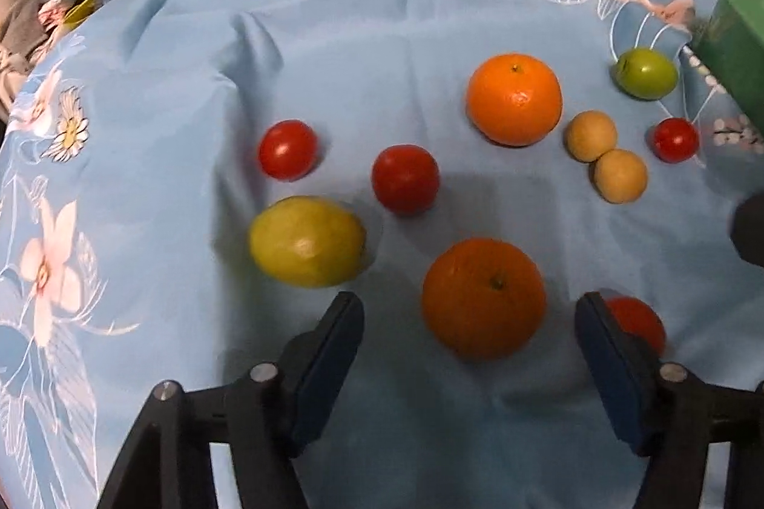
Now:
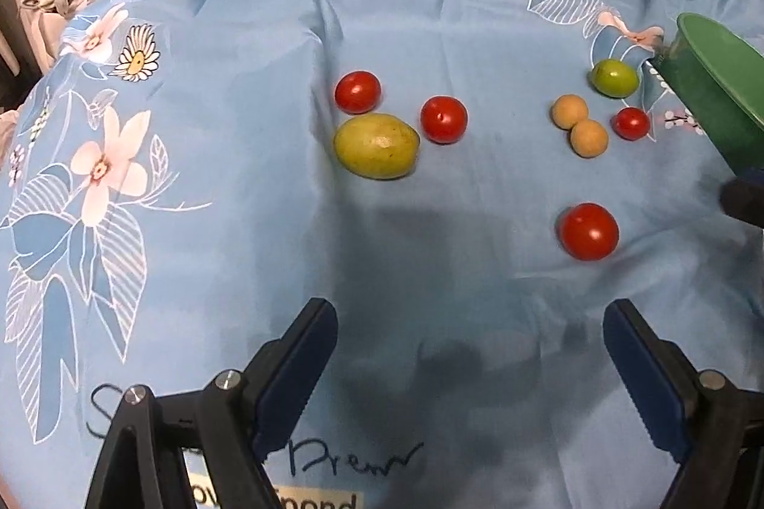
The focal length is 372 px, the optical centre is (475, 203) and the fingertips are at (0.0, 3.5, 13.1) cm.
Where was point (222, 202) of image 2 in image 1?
[146, 324]
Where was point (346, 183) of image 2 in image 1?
[272, 297]
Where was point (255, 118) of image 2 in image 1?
[171, 204]
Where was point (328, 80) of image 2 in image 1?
[248, 139]
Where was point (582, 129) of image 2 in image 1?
[612, 165]
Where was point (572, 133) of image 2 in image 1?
[597, 169]
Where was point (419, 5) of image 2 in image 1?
[376, 4]
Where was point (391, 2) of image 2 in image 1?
[339, 6]
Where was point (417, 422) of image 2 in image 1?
out of view
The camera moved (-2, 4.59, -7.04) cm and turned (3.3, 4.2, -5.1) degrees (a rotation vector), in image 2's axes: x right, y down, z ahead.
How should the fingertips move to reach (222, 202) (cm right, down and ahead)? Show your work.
In image 1: (146, 324)
Lens distortion: too large to triangulate
Depth ≈ 16.5 cm
Right of the camera ≈ -13.5 cm
Down from the camera ≈ 0.0 cm
Offset = (right, down, depth) − fingertips = (-13.5, 0.0, 16.5) − (0.0, 3.5, 13.1) = (-13.5, -3.5, 3.4) cm
Between the fingers? no
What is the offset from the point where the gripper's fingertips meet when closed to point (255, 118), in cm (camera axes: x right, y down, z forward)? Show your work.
In image 1: (171, 204)
Lens distortion: too large to triangulate
Depth ≈ 19.0 cm
Right of the camera ≈ -13.1 cm
Down from the camera ≈ -5.1 cm
Offset = (right, down, depth) − fingertips = (-13.1, -5.1, 19.0) − (0.0, 3.5, 13.1) = (-13.1, -8.6, 5.9) cm
Between the fingers? no
